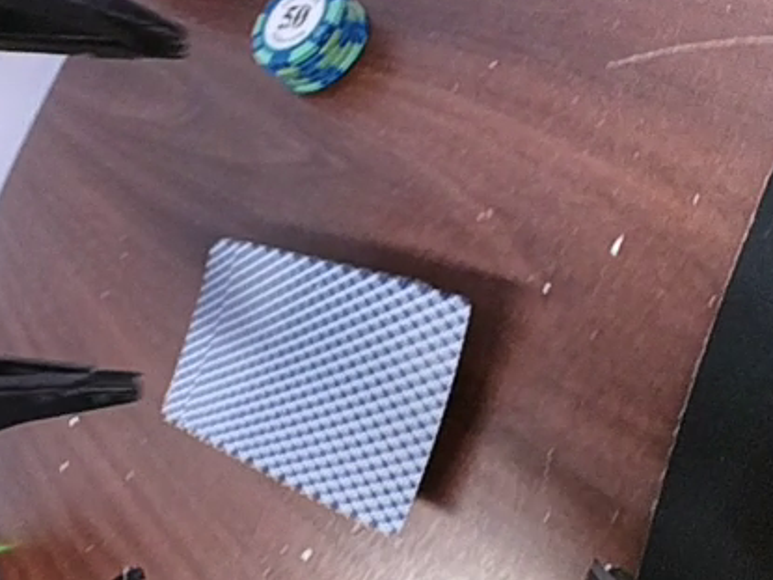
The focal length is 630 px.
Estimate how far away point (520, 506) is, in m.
0.149
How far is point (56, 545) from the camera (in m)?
0.251
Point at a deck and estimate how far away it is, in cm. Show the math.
Location: (317, 379)
Opposite edges: (282, 482), (347, 266)
Span in the image = sqrt((347 - 282)**2 + (482 - 266)**2) = 226 px
True span ~ 6.4 cm
Depth = focal length * true span / span in the image = 630 * 6.4 / 226 = 17.8 cm
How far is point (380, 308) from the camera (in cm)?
16.8
